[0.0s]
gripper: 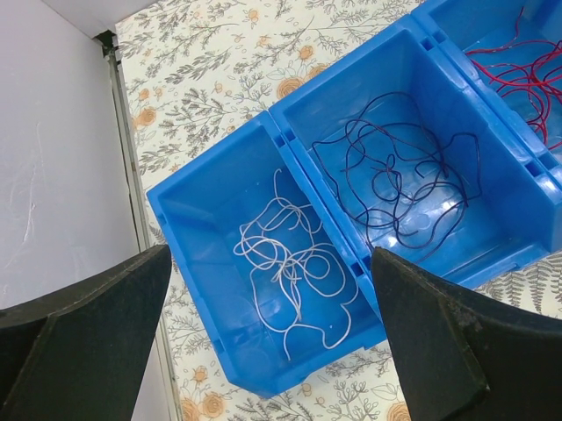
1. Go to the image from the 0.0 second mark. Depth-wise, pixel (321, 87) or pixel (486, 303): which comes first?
pixel (486, 303)
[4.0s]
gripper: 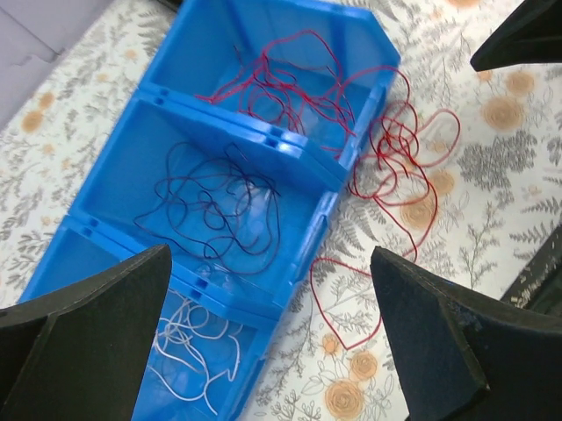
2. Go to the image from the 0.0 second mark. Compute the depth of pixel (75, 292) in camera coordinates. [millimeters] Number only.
91
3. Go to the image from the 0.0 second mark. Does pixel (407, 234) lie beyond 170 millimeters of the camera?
yep
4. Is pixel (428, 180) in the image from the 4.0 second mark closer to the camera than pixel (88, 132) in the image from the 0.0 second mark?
yep
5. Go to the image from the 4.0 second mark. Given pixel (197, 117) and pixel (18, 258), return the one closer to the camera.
pixel (197, 117)
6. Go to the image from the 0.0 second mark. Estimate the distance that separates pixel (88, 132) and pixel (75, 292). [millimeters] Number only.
492
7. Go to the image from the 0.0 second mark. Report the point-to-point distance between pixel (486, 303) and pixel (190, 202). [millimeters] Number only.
344
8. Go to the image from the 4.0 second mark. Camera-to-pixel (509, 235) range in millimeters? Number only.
353
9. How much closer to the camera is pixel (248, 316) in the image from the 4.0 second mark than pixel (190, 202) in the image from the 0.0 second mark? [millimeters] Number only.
87
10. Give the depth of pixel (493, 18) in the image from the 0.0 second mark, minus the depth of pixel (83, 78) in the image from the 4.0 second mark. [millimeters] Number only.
-182
